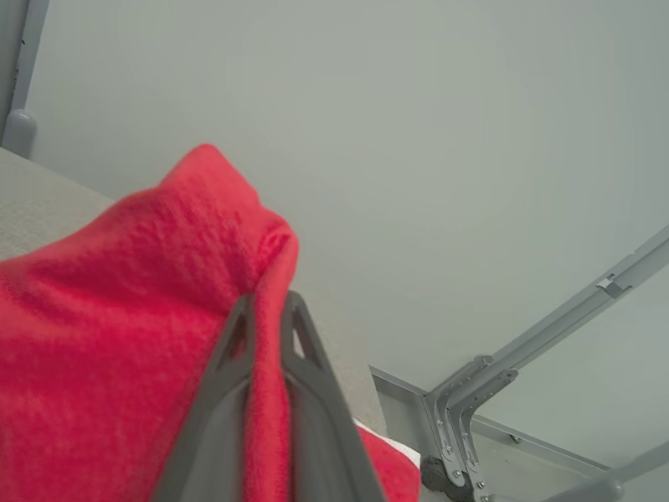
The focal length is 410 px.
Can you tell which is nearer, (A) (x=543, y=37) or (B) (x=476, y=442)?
(A) (x=543, y=37)

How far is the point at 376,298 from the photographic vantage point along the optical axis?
30.46 inches

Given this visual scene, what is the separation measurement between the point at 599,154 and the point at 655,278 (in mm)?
263

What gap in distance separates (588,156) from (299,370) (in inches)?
27.78

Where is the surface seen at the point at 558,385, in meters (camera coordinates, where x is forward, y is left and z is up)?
(0.905, -0.442, -0.272)

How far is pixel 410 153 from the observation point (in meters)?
0.631

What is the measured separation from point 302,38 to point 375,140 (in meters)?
0.169

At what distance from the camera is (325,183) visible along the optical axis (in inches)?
25.18

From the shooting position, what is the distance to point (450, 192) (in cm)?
67.1

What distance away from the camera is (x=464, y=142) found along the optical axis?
2.069 feet

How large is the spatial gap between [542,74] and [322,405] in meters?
0.639

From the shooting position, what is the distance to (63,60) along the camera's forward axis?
501 mm

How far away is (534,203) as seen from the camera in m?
0.694

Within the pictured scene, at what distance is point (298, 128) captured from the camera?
592 mm

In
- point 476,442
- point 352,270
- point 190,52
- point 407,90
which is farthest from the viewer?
point 476,442

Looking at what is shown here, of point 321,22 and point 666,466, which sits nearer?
point 321,22

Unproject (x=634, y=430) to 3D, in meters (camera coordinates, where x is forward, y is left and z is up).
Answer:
(1.010, -0.659, -0.399)

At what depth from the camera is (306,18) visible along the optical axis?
1.709 feet

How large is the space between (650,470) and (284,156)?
0.716 metres

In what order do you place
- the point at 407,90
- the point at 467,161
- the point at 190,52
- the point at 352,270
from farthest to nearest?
the point at 352,270 > the point at 467,161 > the point at 407,90 > the point at 190,52

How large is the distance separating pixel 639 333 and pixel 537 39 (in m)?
0.574

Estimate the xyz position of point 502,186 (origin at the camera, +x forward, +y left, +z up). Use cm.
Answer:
(67.4, -24.5, 9.6)
